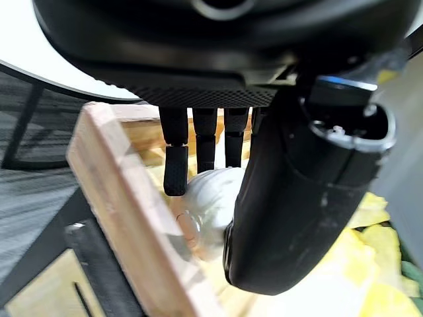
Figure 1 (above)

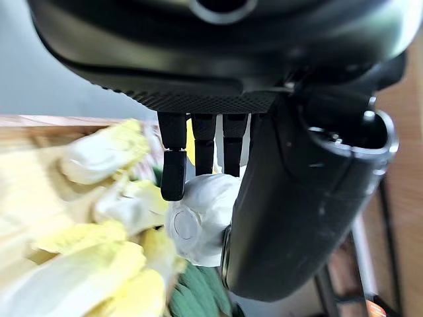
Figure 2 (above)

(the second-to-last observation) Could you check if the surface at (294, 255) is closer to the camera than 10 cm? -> yes
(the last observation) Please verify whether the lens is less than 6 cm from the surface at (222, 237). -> no
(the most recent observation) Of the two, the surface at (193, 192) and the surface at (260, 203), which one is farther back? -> The surface at (193, 192) is further.
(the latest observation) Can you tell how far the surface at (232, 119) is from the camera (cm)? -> Looks like 14.7 cm.
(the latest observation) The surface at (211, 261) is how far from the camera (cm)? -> 13.8 cm from the camera.
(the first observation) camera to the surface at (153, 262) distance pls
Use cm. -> Roughly 11.1 cm.
